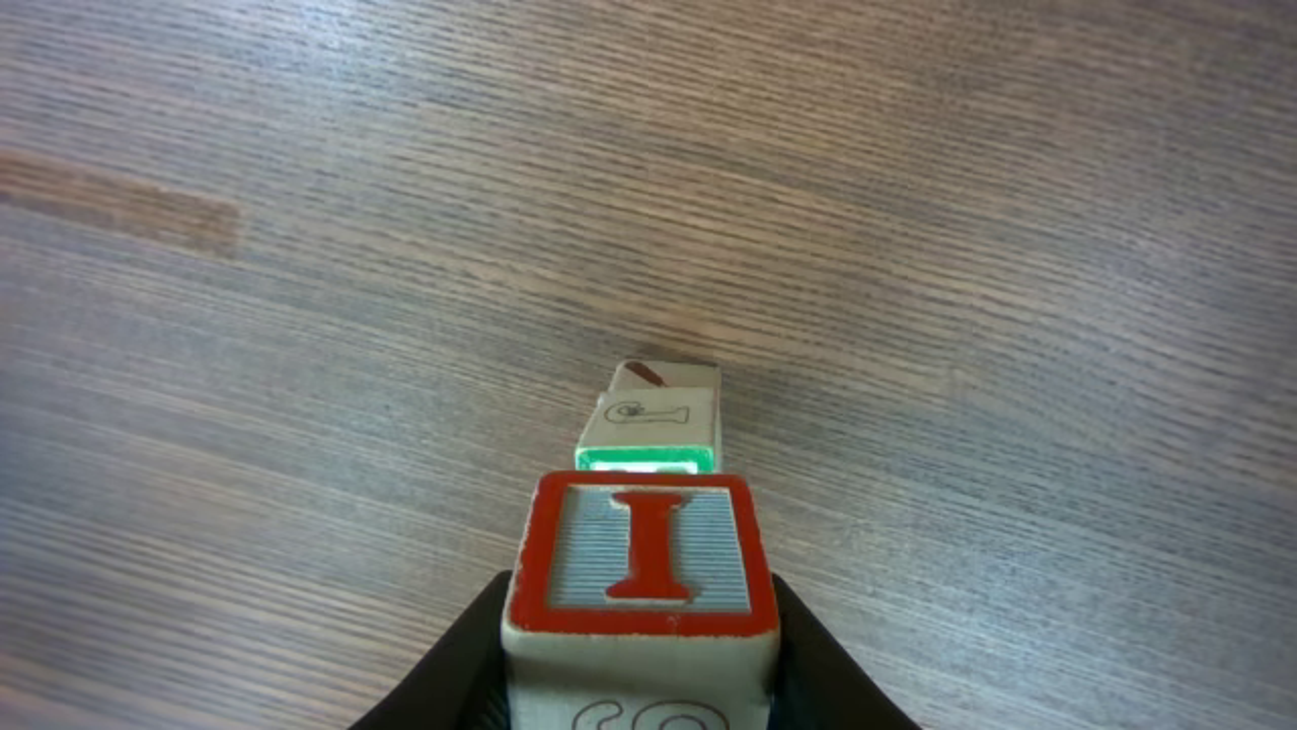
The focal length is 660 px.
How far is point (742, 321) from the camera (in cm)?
18.6
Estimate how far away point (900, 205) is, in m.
0.168
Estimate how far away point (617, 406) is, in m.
0.156
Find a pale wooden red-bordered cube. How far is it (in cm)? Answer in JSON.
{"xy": [641, 615], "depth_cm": 7.4}
